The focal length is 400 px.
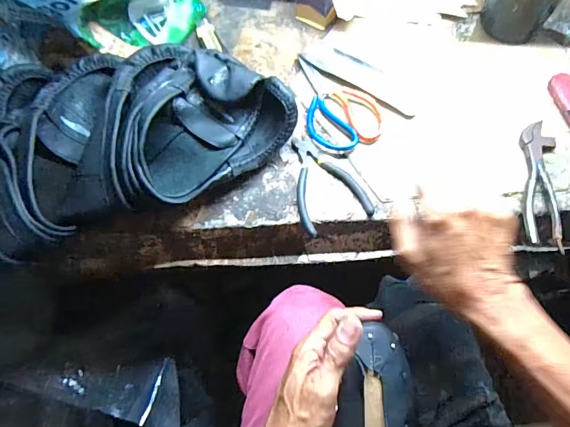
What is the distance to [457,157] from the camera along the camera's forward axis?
526 mm

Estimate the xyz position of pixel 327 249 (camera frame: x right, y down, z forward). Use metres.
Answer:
(0.060, 0.047, 0.525)

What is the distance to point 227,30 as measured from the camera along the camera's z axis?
0.65 meters

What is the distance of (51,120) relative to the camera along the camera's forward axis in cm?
49.8

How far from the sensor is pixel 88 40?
0.53 m

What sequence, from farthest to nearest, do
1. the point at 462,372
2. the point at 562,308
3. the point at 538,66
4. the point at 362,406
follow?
1. the point at 562,308
2. the point at 538,66
3. the point at 462,372
4. the point at 362,406

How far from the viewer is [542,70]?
0.56m

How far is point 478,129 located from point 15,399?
0.96 m

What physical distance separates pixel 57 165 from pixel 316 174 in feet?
1.05

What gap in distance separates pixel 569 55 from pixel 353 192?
1.433 ft

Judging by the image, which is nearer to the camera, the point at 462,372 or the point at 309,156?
the point at 462,372

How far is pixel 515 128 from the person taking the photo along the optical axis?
0.52m

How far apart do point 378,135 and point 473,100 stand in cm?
15.7

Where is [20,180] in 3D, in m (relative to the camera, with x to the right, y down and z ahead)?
(-0.277, -0.036, 0.458)

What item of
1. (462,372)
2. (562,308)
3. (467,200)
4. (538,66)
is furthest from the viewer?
(562,308)

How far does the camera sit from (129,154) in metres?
0.46

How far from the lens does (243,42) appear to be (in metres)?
0.64

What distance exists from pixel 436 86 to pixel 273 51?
0.854 ft

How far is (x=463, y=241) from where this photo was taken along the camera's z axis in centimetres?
34.0

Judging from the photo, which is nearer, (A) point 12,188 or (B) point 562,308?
(A) point 12,188

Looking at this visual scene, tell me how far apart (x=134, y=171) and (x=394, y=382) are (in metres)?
0.35

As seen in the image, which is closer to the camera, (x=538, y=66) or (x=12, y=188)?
(x=12, y=188)

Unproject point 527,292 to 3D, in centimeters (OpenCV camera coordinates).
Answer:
(21.6, 7.0, 33.1)
